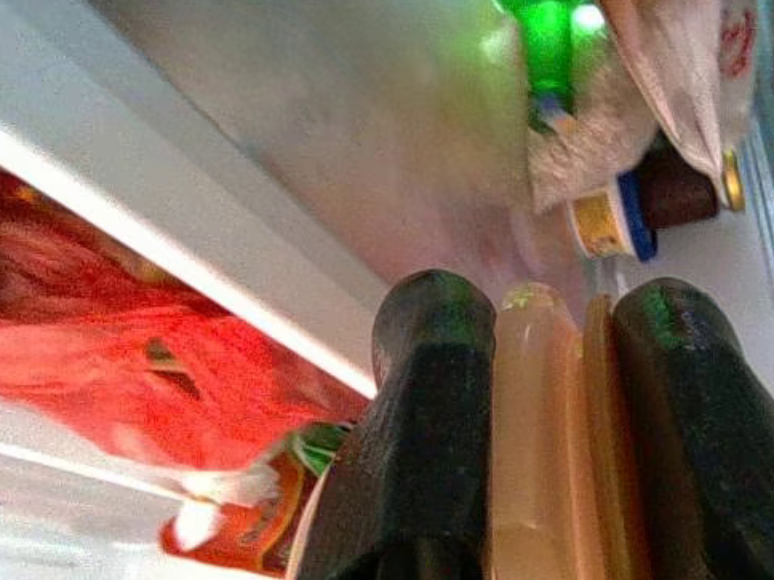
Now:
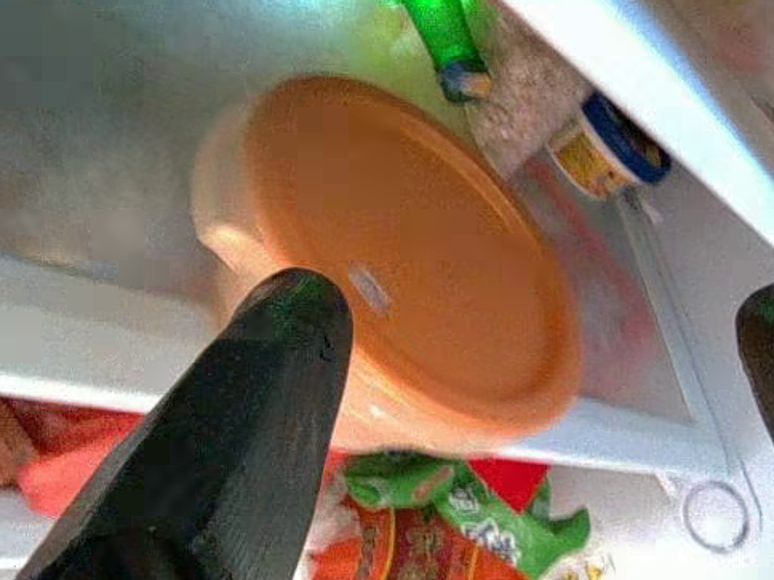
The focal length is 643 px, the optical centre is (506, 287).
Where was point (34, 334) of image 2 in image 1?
[235, 256]
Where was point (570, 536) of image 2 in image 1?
hidden
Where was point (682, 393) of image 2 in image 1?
hidden
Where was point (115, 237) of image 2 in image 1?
[287, 166]
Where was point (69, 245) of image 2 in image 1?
[255, 162]
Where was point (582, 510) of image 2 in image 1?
hidden
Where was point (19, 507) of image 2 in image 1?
out of view
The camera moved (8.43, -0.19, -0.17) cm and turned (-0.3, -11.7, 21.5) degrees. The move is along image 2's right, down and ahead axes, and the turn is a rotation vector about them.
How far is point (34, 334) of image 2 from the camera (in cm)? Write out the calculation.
Same point in image 1: (235, 256)
Lens distortion: small
Corrected for the turn = (235, 256) rotated by (0.3, 11.7, -21.5) degrees = (383, 327)
Shift in x = 383 - 34 = 349 px
Pixels from centre = 383 - 506 = -123 px
Depth = (focal length * move right - pixels from centre * move ahead) / shift = (643 * 8.43 - (-123) * (-0.17)) / 349 = (5420.49 - 20.91) / 349 = 5399.58 / 349 = 15.5 cm
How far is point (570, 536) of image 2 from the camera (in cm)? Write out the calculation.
Same point in image 1: hidden, so can't triangulate
Depth ~ 42.2 cm
